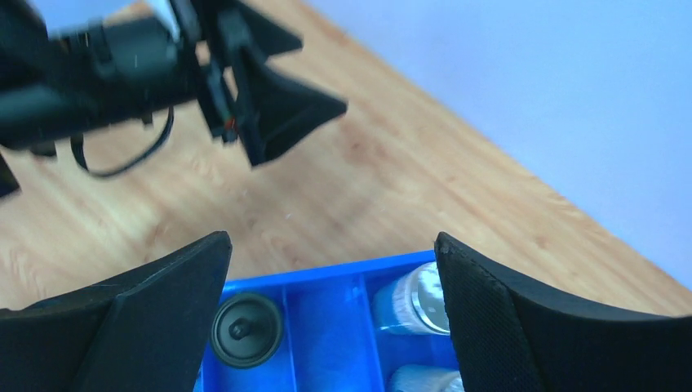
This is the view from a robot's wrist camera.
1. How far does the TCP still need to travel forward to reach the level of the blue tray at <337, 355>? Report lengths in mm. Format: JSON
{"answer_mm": 35}
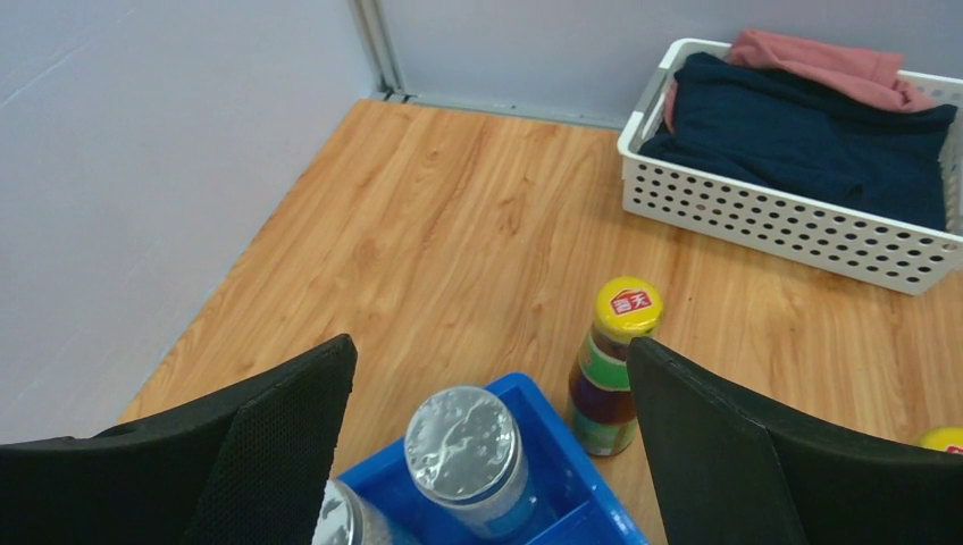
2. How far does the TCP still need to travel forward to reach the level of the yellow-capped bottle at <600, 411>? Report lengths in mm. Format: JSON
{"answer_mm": 48}
